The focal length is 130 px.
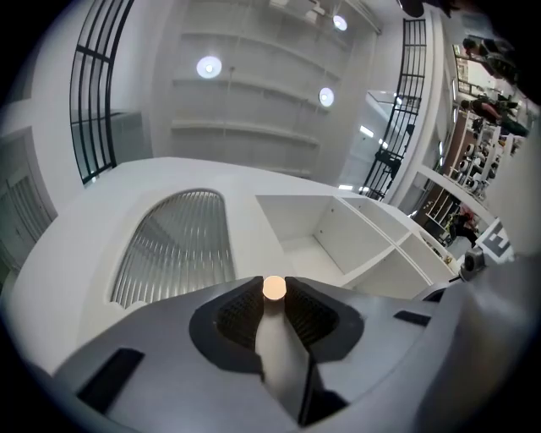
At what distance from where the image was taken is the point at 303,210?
0.51 metres

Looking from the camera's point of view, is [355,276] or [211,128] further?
[211,128]

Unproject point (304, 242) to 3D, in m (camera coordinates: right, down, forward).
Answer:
(0.156, 0.134, 0.598)

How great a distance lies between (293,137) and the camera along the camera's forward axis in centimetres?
415.9

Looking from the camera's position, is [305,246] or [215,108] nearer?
[305,246]

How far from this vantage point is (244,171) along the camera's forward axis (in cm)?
131.1

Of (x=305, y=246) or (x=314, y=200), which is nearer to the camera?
(x=314, y=200)

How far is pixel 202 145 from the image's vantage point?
3360 mm

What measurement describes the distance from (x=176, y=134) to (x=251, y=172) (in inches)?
141.09

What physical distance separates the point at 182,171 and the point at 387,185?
16.546ft

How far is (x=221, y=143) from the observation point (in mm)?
3545

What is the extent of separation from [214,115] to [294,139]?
2.80 m

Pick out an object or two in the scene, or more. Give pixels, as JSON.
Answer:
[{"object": "pale knob", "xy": [275, 287]}, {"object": "door", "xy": [177, 246]}]

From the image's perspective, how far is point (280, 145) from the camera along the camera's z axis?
4.23 m

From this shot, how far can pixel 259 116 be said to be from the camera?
11.231 feet

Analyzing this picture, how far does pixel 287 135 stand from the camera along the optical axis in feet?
13.36

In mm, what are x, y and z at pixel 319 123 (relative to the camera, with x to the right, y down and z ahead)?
(1769, -3381, 4005)

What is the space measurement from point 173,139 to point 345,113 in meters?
5.67
